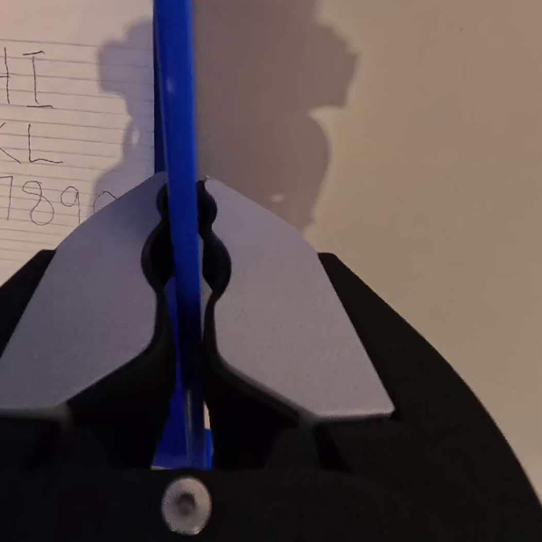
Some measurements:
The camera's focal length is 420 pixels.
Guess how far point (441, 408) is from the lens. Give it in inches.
Maybe 2.9in.
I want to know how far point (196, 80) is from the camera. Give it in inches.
5.9in, roughly.
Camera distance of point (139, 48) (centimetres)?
14.0cm, roughly.
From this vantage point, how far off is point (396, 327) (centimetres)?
About 8.5cm from the camera.
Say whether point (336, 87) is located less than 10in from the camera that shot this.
yep
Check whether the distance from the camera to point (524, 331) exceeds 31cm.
nope
